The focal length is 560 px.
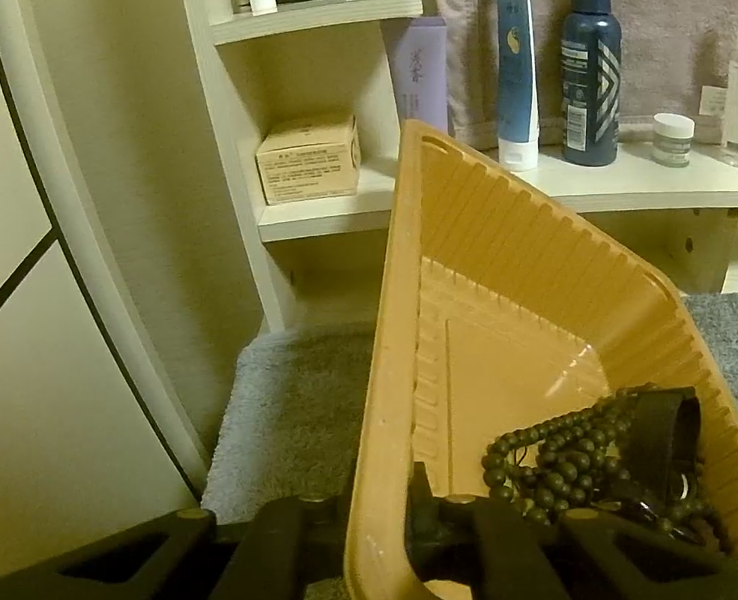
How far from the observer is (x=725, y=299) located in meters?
0.364

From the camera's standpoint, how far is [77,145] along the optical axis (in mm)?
404

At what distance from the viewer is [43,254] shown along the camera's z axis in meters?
0.375

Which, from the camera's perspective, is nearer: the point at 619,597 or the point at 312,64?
the point at 619,597

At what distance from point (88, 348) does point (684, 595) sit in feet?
1.520

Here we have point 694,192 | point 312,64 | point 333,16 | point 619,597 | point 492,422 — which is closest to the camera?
point 619,597

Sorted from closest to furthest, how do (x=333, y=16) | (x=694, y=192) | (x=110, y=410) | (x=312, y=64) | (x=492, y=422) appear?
(x=492, y=422) < (x=333, y=16) < (x=694, y=192) < (x=312, y=64) < (x=110, y=410)

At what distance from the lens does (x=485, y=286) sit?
12.84 inches

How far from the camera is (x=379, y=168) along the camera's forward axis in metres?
0.390

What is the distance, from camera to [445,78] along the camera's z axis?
0.325 metres

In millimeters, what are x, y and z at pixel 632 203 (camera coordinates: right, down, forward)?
(170, -65, 330)

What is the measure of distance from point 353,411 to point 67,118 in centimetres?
32.4

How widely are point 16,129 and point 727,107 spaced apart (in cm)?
52.5

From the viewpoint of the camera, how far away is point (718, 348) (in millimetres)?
329

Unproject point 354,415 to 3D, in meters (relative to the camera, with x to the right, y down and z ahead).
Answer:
(-0.009, 0.068, 0.329)

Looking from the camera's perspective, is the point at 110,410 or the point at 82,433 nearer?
the point at 82,433

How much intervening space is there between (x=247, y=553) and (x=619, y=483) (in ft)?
0.651

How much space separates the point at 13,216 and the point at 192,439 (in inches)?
12.25

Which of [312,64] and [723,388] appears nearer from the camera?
[723,388]

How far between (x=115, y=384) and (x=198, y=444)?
14.7 centimetres

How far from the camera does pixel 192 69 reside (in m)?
0.377

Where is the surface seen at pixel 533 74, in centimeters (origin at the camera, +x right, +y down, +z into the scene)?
(10.3, -14.4, 32.4)

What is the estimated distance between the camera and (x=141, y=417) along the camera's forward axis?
0.501 m
